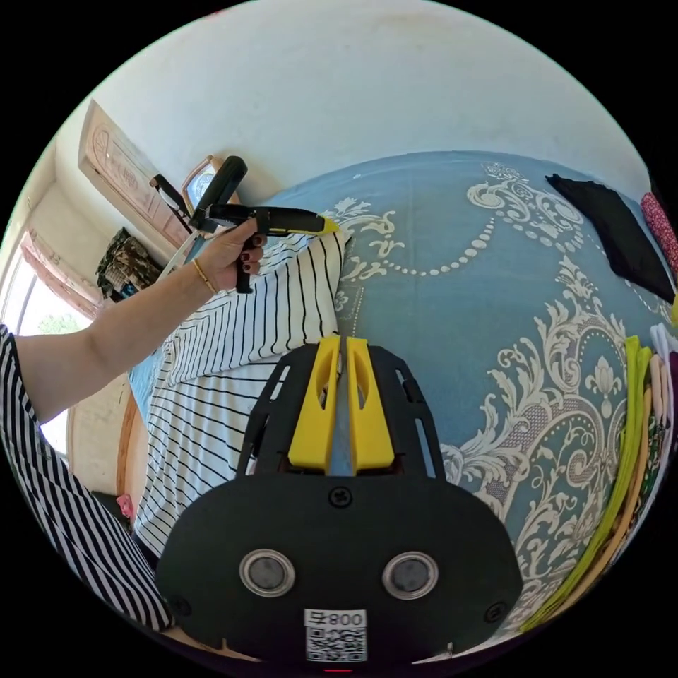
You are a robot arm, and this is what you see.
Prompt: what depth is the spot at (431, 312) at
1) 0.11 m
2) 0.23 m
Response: 2

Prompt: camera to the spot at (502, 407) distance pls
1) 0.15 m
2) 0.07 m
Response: 1

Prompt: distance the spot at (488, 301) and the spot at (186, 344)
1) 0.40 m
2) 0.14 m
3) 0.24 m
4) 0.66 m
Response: 4

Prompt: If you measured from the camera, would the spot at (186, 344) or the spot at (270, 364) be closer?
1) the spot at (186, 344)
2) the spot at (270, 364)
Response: 2

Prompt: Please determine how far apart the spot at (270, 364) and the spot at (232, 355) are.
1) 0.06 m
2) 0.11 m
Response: 2

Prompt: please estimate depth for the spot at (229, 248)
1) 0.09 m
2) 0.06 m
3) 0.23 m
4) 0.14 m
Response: 3

